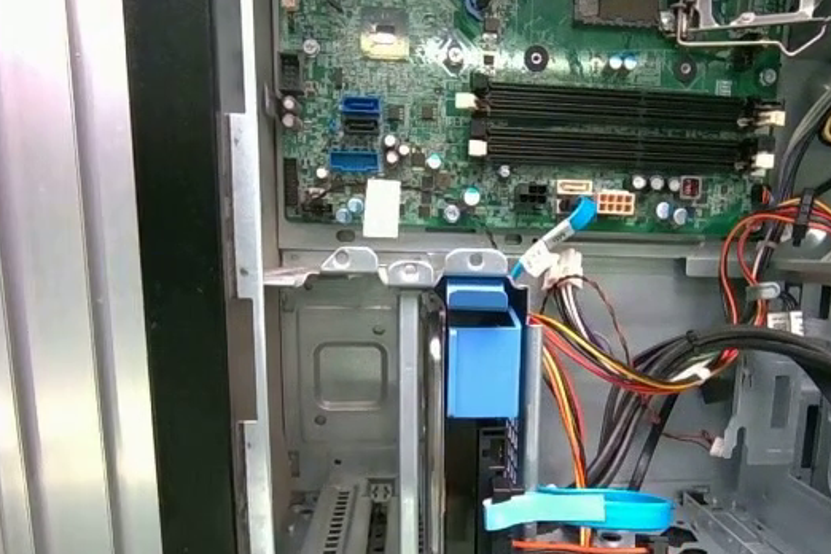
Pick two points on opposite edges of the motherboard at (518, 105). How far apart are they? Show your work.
True size ≈ 23.8 cm
Edge pixels: (279, 105), (776, 105)
Apparent size = 776 − 279 = 497 px
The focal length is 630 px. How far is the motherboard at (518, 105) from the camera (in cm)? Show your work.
Distance from the camera = focal length × true size ÷ apparent size = 630 × 23.8 ÷ 497 = 30.2 cm
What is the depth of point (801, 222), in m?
0.289
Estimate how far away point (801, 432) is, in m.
0.312
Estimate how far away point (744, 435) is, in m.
0.308
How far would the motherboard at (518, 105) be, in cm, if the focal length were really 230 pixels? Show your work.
Distance from the camera = focal length × true size ÷ apparent size = 230 × 23.8 ÷ 497 = 11.0 cm
